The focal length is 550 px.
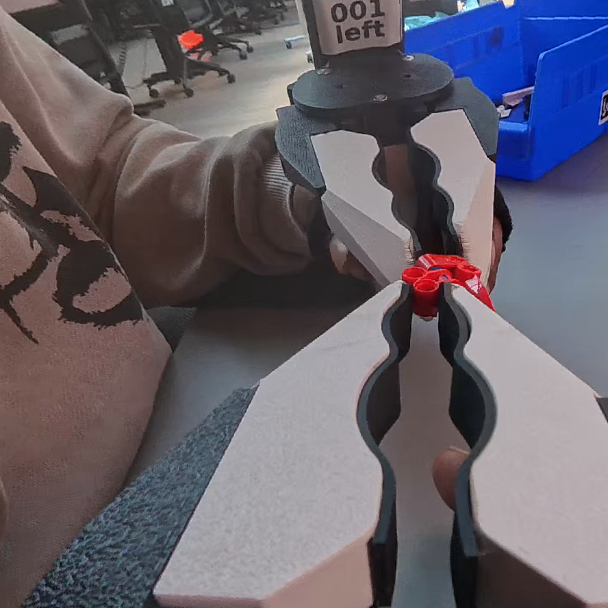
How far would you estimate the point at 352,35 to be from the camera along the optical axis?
26.3 cm

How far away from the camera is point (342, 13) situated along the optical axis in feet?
0.832

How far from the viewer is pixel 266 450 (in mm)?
86

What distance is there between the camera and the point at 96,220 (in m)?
0.391

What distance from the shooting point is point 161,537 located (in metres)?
0.075

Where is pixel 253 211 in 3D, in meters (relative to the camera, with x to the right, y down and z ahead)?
(-0.023, -0.052, 0.342)

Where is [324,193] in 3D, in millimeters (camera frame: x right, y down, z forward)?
(11, -39, 207)

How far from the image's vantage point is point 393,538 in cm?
7.7

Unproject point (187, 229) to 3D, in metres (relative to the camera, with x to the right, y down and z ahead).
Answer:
(-0.064, -0.045, 0.372)

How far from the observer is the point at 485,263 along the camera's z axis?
173mm

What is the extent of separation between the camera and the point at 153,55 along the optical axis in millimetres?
5208

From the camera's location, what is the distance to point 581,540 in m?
0.062
